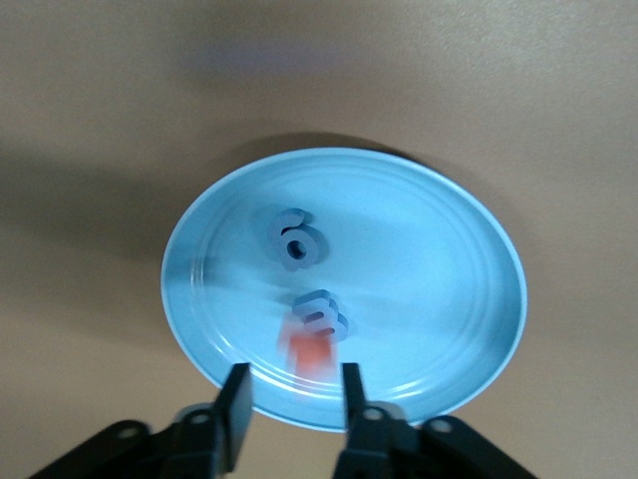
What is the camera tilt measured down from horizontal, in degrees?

59°

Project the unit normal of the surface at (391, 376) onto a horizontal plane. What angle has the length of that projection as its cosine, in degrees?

80°

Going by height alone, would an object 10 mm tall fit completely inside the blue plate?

yes

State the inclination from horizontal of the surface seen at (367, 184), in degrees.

12°

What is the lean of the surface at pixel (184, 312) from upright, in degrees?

50°

